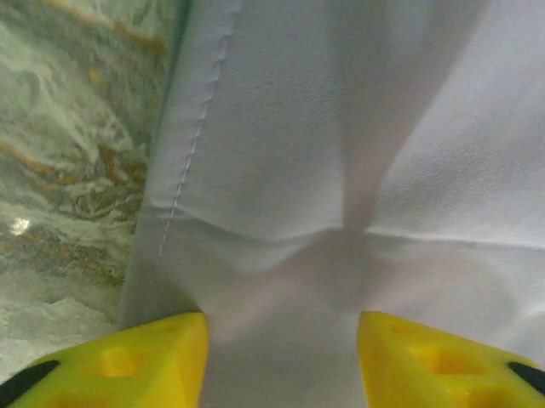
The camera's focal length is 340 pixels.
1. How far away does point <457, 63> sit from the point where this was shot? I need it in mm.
around 79 millimeters
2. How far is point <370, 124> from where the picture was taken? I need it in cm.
around 8.1 centimeters
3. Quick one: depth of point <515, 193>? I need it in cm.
around 10.4 centimeters
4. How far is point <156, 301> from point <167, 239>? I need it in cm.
around 1.9 centimeters
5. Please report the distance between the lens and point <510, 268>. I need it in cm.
around 12.0 centimeters
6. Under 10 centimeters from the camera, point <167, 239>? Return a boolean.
true
